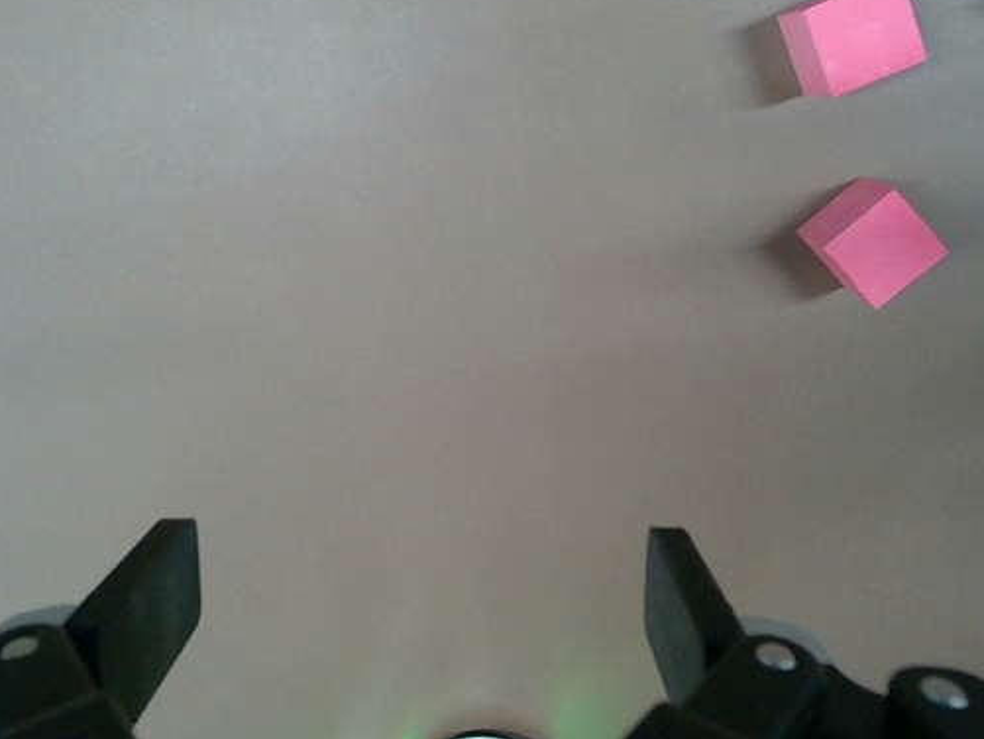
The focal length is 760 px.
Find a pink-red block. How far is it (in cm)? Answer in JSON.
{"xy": [869, 234], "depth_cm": 50.8}
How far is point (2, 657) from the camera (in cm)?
10.2
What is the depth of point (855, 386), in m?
0.60
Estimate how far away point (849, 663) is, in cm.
65.7
